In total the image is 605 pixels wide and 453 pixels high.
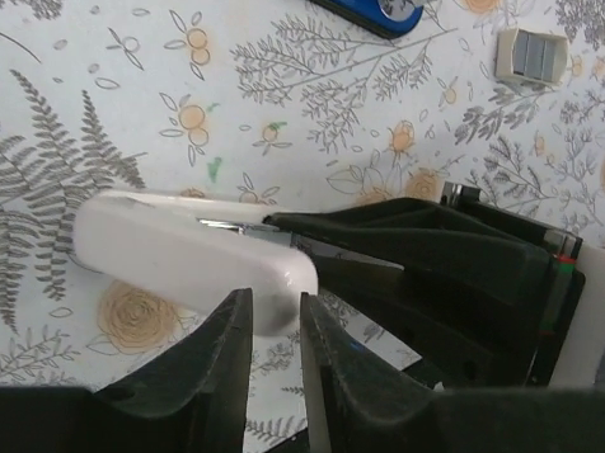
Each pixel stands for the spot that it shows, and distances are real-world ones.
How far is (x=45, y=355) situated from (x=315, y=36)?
0.686ft

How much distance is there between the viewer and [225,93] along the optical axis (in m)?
0.247

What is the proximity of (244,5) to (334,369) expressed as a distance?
0.211m

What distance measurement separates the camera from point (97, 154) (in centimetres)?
22.0

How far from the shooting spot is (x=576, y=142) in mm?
401

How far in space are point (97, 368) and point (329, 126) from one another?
0.576 ft

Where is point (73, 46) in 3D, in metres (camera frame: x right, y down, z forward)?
(-0.098, -0.077, 0.209)

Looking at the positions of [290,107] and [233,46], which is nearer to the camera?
[233,46]

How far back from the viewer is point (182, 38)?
0.233m

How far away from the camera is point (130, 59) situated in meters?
0.222

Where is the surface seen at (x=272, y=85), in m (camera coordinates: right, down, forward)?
(-0.016, -0.073, 0.260)

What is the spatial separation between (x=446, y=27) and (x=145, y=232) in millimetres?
236

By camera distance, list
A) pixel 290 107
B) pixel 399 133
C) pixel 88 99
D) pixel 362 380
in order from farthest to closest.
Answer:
1. pixel 399 133
2. pixel 290 107
3. pixel 88 99
4. pixel 362 380

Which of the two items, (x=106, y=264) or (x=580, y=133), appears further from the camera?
(x=580, y=133)

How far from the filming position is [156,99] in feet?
0.756

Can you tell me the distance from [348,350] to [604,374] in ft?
0.345

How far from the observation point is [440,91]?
32.0cm

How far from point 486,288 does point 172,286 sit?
115 mm

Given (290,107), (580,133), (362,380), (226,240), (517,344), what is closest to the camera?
(362,380)

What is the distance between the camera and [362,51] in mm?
285

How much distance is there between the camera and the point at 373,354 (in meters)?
0.096

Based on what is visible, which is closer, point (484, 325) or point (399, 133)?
point (484, 325)

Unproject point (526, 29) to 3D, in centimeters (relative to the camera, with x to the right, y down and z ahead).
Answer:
(15.4, -13.5, 35.1)
